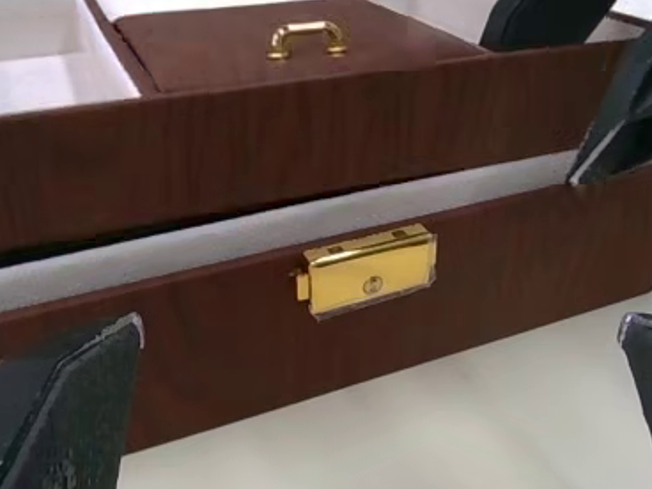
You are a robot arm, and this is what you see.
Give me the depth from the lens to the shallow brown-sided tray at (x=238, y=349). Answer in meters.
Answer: Depth: 0.171 meters.
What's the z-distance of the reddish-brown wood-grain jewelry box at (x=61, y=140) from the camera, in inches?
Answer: The reddish-brown wood-grain jewelry box at (x=61, y=140) sits about 5.3 inches away.
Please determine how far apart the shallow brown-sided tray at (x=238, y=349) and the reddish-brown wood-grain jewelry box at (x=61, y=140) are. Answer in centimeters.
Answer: They're about 6.5 centimeters apart.
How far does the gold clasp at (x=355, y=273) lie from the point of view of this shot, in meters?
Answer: The depth is 0.165 meters.
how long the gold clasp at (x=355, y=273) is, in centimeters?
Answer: I'd say 3.5 centimeters.
